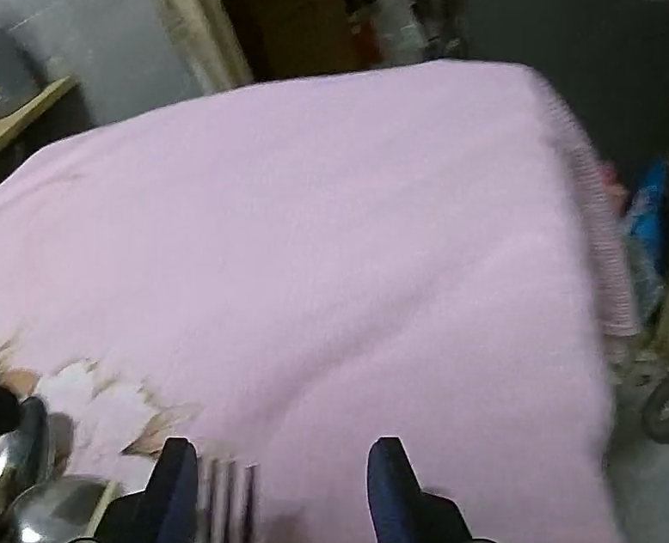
[request] Depth estimate for the spot at pixel [64, 31], please. Give it in millimeters.
[reply] 680
[request] how far the spot at pixel [438, 127] from the spot at pixel [46, 159]
Give it in millimeters.
[reply] 347
[request] Looking at this photo, is the spot at pixel [451, 47] or the spot at pixel [634, 112] farther from where the picture was taken?
[reply] spot at pixel [451, 47]
[request] Straight-line distance, the spot at pixel [17, 13] to the spot at pixel [634, 112]? Give it in millimeters.
[reply] 1168
[request] Say which is nearer to the lens: the spot at pixel [46, 159] or the spot at pixel [17, 13].
[reply] spot at pixel [46, 159]
